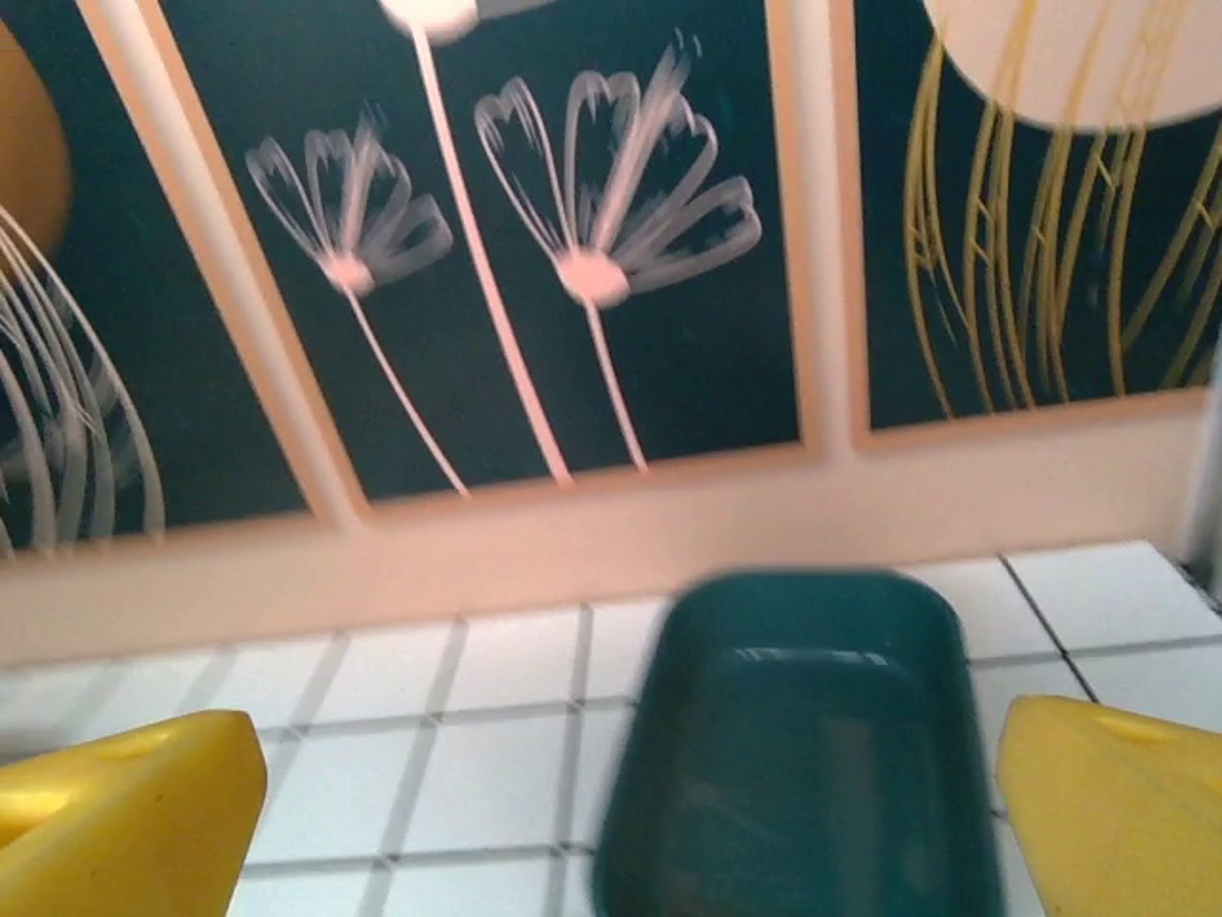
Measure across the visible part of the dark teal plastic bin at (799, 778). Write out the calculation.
True size ≈ 17.4 cm
Edges: (627, 744), (980, 744)
Apparent size = 980 − 627 = 353 px
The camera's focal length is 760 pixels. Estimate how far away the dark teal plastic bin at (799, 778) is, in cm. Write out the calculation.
Depth = focal length × true size / apparent size = 760 × 17.4 / 353 = 37.5 cm
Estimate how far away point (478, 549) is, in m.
0.556
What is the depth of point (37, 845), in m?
0.061
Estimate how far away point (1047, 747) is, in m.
0.083
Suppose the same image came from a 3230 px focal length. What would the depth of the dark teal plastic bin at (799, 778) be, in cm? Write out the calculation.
Depth = focal length × true size / apparent size = 3230 × 17.4 / 353 = 159.2 cm
